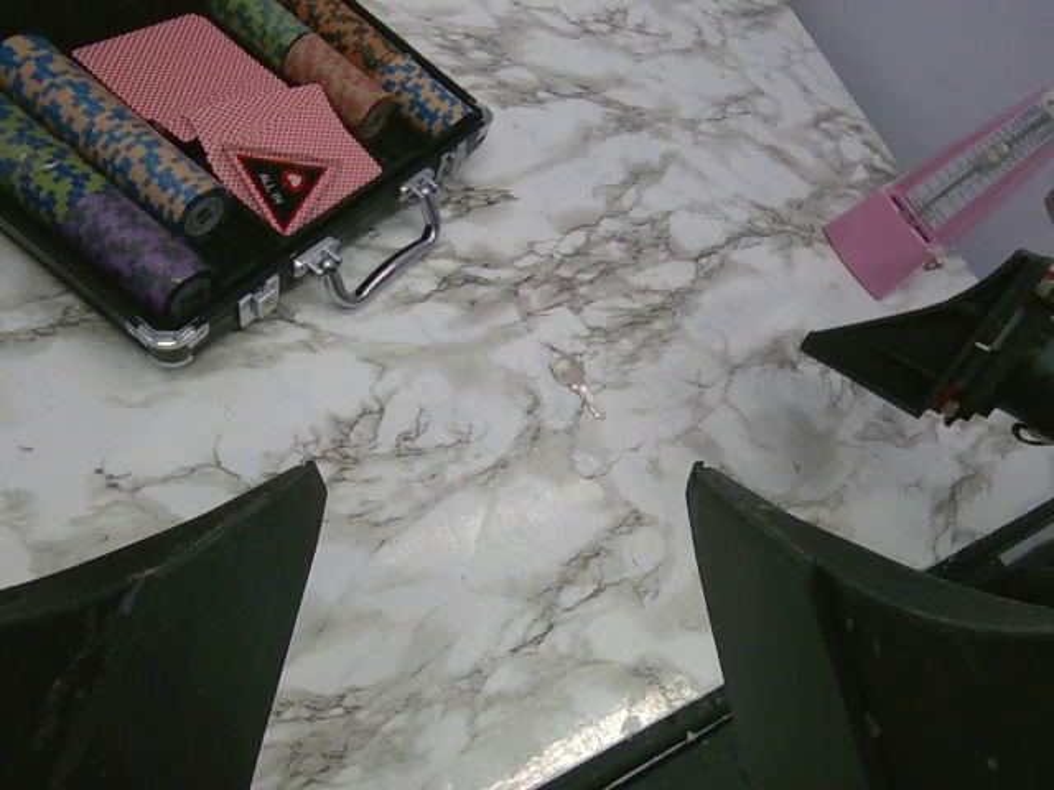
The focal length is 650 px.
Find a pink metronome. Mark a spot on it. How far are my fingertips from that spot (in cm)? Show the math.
Where the fingertips would meet: at (503, 484), depth ≈ 14.9 cm
Pink metronome: at (901, 226), depth ≈ 59.7 cm
Forward = object depth - fingertip depth = 59.7 - 14.9 = 44.8 cm
Right of the fingertips ≈ 35.2 cm
Down from the fingertips ≈ -18.4 cm
Distance = √(forward² + right² + down²) = √(44.8² + 35.2² + (-18.4)²) = 59.9 cm
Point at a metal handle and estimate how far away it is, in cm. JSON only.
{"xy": [320, 262], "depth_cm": 37.9}
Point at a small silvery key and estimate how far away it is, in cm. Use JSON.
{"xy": [568, 371], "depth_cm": 45.3}
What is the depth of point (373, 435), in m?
0.379
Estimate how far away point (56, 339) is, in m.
0.335
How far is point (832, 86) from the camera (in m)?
0.809
